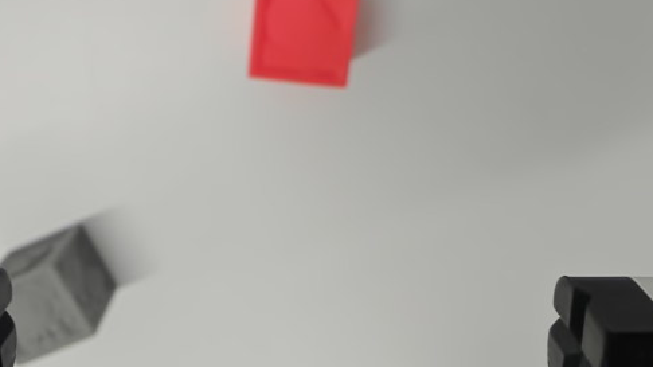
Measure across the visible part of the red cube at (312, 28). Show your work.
Physical span: about 5.3 cm
Edges: (254, 22), (354, 33)
Apparent span = sqrt((354 - 254)^2 + (33 - 22)^2) = 101 px
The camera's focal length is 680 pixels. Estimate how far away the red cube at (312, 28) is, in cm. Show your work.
Distance from the camera = focal length * physical span / apparent span = 680 * 5.3 / 101 = 35.7 cm
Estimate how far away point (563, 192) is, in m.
0.437
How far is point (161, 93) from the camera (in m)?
0.418
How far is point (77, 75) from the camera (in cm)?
41.6
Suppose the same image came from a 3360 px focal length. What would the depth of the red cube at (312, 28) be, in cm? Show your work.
Distance from the camera = focal length * physical span / apparent span = 3360 * 5.3 / 101 = 176.3 cm
